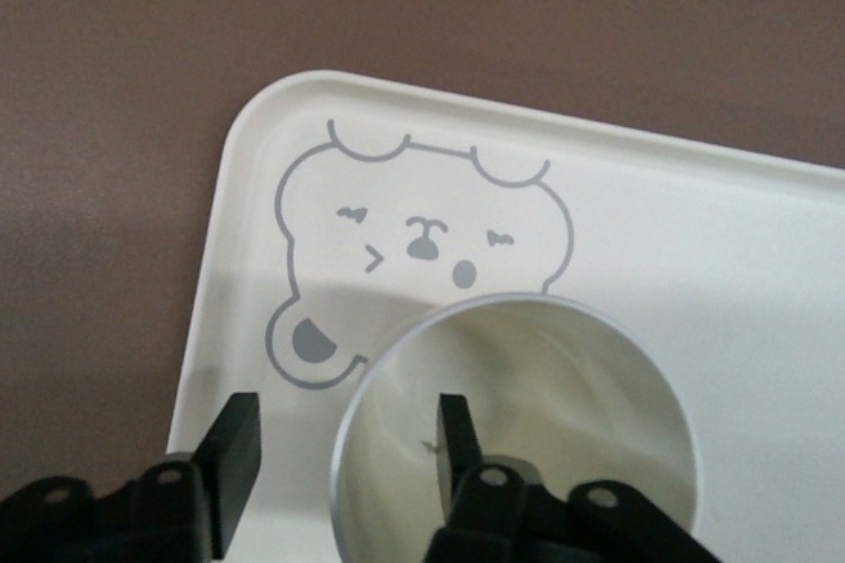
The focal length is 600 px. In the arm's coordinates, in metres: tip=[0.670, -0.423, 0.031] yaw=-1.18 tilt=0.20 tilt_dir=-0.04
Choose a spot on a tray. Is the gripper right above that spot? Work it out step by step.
Tray: at (747, 230)
Where the gripper would land: (346, 446)
Error right in the picture ≈ 0.146 m
Error up in the picture ≈ 0.060 m
Picture right, in the arm's axes = (cos(yaw), sin(yaw)) = (cos(-1.18), sin(-1.18)) = (0.381, -0.925)
Picture up, in the arm's axes = (-sin(yaw), cos(yaw)) = (0.925, 0.381)
Move = error right · picture right + error up · picture up = 0.146 · (0.381, -0.925) + 0.060 · (0.925, 0.381) = (0.111, -0.112) m
Goal = tip + move = (0.670, -0.423) + (0.111, -0.112) = (0.781, -0.535) m
Distance to move = √(0.111² + (-0.112)²) = 0.158 m
Lined up (within 0.02 m)? 0.158 ≥ 0.02, so no
